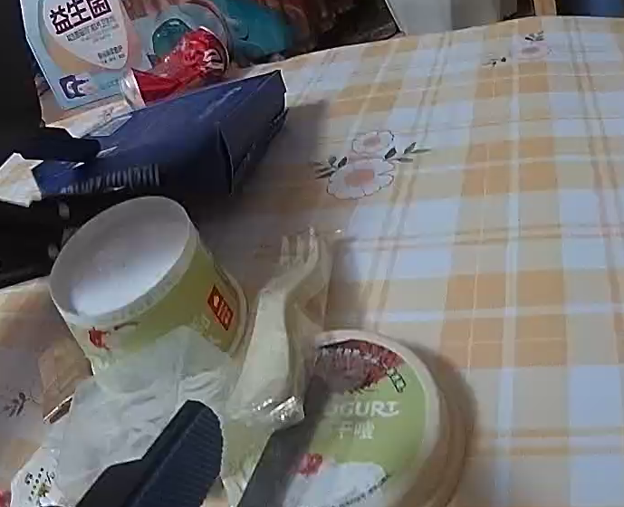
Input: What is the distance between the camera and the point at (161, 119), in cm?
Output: 35.2
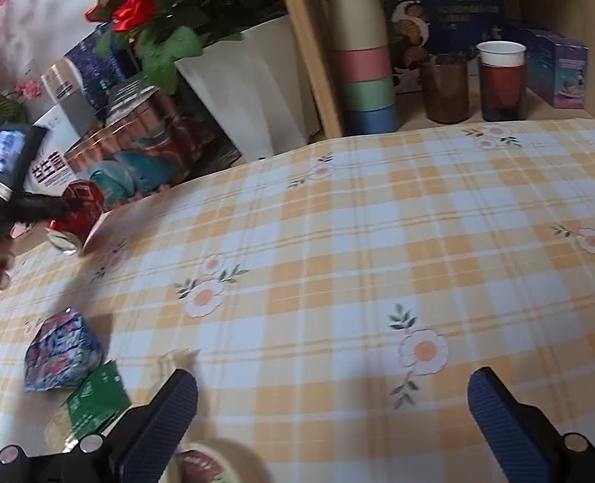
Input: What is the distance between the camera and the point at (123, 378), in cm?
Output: 23.4
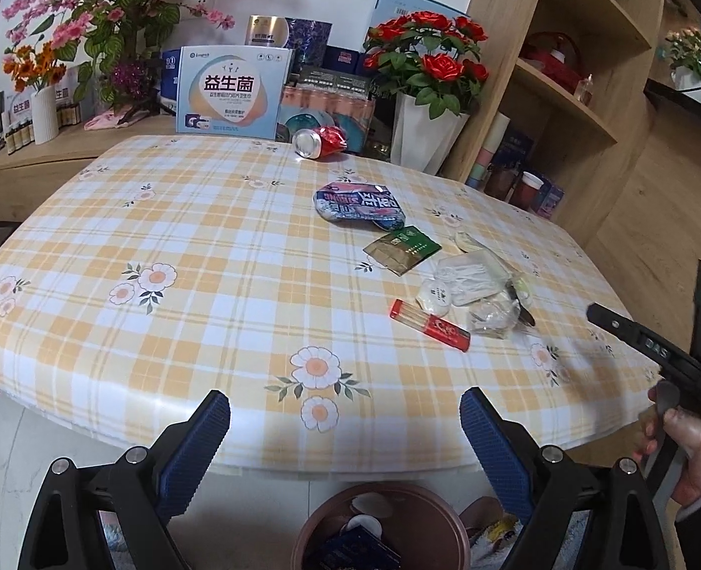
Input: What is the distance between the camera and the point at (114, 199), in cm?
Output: 31.8
